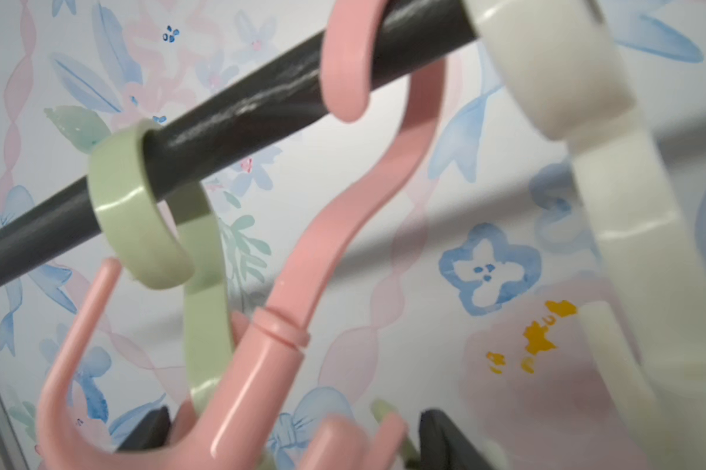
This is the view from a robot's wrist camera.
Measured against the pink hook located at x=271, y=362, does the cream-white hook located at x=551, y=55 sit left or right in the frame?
right
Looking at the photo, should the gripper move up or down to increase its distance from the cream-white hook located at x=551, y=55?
down
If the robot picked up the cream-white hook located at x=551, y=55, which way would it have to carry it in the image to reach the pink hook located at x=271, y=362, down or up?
down
